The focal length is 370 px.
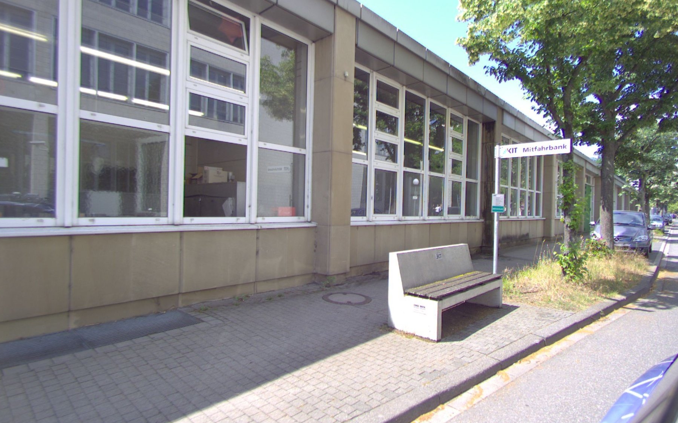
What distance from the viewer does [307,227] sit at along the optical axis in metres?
6.42

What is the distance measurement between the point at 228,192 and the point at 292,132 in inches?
67.2

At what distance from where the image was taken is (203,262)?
5.04m

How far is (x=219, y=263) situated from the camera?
17.1 ft

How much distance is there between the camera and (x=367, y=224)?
7642mm

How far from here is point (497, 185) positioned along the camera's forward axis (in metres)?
12.1

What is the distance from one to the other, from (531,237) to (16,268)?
1712cm

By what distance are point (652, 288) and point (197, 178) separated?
9.33 meters

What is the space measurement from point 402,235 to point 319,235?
2819 mm

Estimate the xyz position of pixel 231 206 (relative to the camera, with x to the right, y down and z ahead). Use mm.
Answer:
(-1892, -91, 6548)

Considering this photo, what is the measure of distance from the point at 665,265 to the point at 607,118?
4.99 metres

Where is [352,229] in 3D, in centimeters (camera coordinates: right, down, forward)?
(26, 34, 730)

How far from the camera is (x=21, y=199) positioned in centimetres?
377

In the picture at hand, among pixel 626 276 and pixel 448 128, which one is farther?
pixel 448 128

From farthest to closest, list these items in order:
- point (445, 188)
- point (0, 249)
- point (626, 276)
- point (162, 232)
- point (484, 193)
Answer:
point (445, 188), point (484, 193), point (626, 276), point (162, 232), point (0, 249)

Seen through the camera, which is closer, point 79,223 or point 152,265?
point 79,223

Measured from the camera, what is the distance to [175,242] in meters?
4.76

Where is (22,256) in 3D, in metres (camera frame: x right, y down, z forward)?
(-3.09, 0.42, 3.63)

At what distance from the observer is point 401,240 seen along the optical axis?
8592 millimetres

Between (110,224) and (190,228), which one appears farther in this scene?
(190,228)

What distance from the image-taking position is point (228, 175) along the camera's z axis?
299 inches

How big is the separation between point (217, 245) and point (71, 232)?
171 cm

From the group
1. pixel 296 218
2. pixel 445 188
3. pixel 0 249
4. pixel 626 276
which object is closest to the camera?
pixel 0 249
